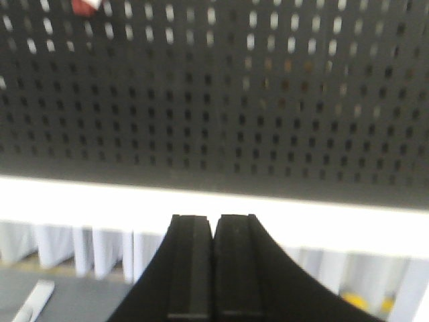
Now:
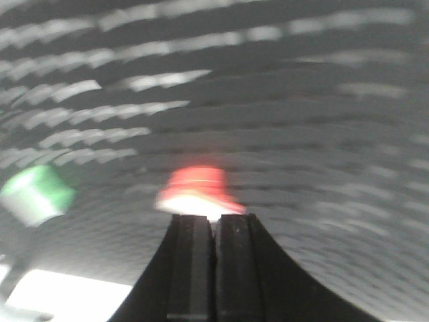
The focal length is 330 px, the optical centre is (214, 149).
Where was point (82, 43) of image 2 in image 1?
out of view
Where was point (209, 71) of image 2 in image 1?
out of view
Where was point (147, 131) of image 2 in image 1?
out of view
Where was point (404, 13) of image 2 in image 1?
out of view
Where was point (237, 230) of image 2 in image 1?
on the gripper
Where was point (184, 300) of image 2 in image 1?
on the gripper
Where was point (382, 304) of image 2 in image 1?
[224, 164]
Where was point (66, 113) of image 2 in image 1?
out of view
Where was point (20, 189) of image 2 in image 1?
out of view
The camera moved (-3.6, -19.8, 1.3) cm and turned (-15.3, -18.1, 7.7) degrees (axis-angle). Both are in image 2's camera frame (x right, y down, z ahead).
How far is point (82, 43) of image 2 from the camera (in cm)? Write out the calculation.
Match in image 1: out of view, so can't triangulate
Depth ≈ 16.4 cm
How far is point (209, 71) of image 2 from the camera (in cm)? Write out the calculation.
Match in image 1: out of view, so can't triangulate
Depth ≈ 15.9 cm
